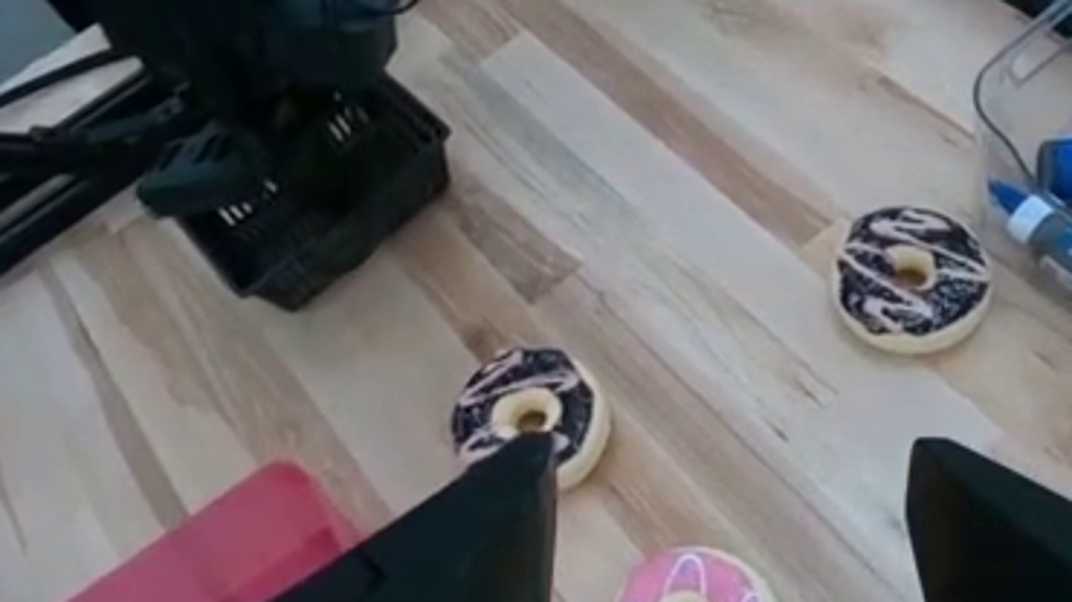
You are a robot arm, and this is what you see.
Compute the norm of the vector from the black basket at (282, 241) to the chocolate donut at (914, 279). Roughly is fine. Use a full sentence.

Taking depth into account, the black basket at (282, 241) and the chocolate donut at (914, 279) are 36 centimetres apart.

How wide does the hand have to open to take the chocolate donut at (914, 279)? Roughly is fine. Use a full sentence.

The breadth of the chocolate donut at (914, 279) is about 8 centimetres.

